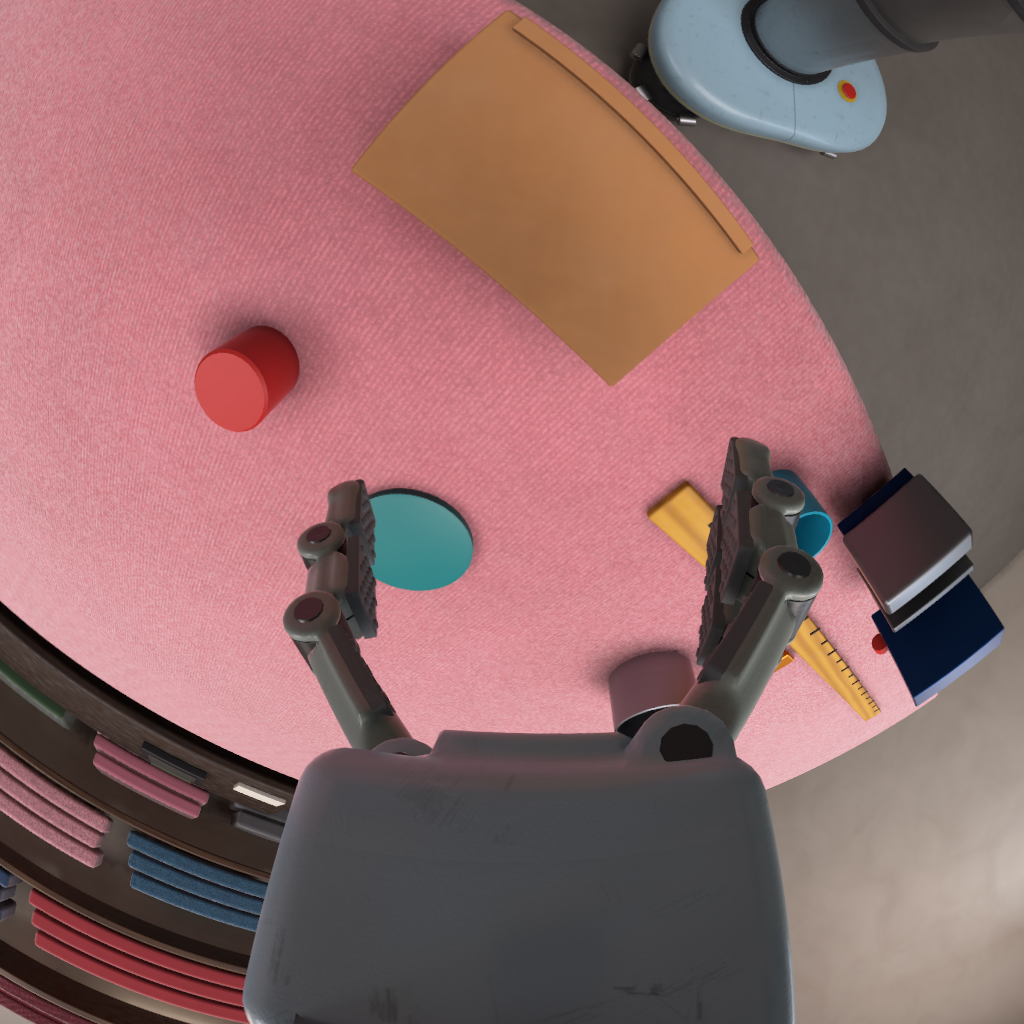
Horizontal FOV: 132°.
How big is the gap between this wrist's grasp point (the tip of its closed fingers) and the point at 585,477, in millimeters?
203

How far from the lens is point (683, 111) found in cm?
55.2

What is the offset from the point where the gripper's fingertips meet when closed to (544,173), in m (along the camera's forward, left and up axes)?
(0.000, -0.003, 0.134)

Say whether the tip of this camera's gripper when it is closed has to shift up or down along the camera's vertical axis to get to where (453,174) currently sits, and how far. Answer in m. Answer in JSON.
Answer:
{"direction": "up", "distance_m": 0.134}

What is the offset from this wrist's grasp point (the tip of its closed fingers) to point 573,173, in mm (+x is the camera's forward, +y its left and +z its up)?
(0, -15, 134)

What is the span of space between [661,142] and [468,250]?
9.6cm

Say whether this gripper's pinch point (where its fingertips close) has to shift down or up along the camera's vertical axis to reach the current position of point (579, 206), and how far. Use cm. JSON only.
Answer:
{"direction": "up", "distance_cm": 12.2}

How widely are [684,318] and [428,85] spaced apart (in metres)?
0.155

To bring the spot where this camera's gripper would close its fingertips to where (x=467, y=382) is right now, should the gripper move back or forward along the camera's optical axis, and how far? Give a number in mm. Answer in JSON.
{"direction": "forward", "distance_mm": 149}

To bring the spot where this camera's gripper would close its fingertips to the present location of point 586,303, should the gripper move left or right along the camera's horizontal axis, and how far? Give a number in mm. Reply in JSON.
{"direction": "right", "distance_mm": 23}

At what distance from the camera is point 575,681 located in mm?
533

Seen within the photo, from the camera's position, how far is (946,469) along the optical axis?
1.179 meters

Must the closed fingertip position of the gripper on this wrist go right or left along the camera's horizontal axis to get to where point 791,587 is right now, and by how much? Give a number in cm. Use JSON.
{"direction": "right", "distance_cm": 4.4}

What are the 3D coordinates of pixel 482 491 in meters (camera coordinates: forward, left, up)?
(0.351, 0.023, 0.016)

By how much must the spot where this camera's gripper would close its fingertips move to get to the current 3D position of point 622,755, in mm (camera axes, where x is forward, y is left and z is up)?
(-91, -5, -39)

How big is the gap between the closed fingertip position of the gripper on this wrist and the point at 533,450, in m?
0.187

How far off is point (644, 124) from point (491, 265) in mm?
92

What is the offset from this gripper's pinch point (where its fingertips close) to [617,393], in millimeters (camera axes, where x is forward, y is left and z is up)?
(152, -63, 78)

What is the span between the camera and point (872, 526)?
29.5 cm

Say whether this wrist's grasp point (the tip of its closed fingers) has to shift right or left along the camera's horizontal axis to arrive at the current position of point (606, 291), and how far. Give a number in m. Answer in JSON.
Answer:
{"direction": "right", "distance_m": 0.032}
